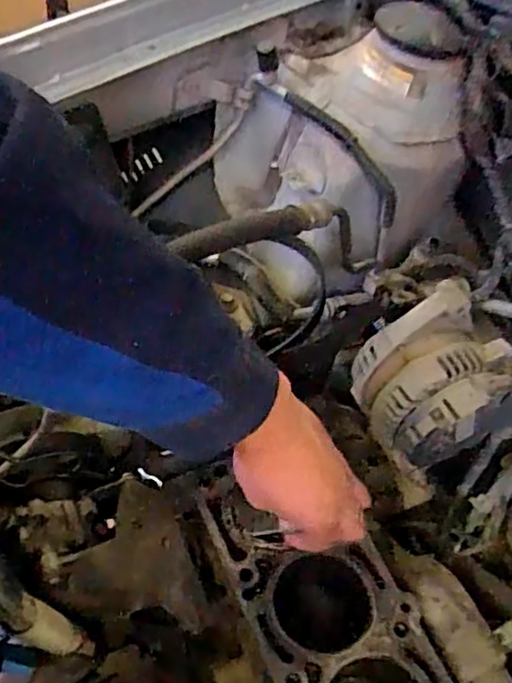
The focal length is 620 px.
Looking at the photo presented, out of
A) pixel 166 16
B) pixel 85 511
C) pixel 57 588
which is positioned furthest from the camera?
pixel 166 16

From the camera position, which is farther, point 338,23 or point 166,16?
point 338,23

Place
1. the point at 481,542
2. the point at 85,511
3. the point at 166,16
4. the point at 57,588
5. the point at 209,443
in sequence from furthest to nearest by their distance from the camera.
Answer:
1. the point at 481,542
2. the point at 166,16
3. the point at 85,511
4. the point at 57,588
5. the point at 209,443

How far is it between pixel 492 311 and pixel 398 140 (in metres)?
0.23

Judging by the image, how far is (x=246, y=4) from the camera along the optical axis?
2.237 feet

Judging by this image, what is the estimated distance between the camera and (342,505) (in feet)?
1.56

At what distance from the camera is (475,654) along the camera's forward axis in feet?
1.61

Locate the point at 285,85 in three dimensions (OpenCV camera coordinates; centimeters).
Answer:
(3.0, -26.5, 67.7)

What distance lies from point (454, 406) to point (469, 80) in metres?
0.31

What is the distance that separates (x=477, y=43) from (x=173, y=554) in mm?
567

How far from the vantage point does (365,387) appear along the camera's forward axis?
2.164 feet

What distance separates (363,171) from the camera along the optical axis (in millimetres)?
650

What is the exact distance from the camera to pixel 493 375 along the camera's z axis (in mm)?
599

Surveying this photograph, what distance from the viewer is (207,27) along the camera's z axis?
2.204 feet

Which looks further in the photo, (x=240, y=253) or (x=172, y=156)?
(x=172, y=156)

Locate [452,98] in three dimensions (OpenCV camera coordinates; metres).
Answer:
(0.190, -0.234, 0.634)

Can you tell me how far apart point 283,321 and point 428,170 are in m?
0.22

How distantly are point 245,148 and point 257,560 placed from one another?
1.477ft

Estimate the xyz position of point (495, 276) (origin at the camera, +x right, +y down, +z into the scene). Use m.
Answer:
(0.270, -0.071, 0.721)

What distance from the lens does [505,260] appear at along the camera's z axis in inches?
27.84

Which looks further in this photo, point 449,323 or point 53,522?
point 449,323

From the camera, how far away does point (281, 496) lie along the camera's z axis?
0.47 metres

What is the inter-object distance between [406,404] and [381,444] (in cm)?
7.6
